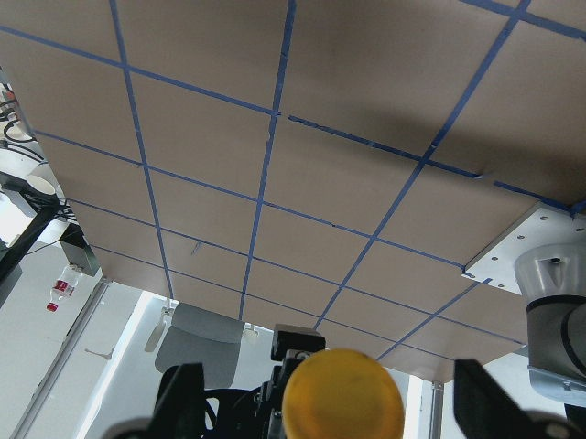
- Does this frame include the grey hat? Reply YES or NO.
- NO
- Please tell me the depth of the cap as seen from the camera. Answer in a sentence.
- From where the picture was taken, the cap is about 15.6cm away.
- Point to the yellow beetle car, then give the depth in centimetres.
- I can't see the yellow beetle car here.
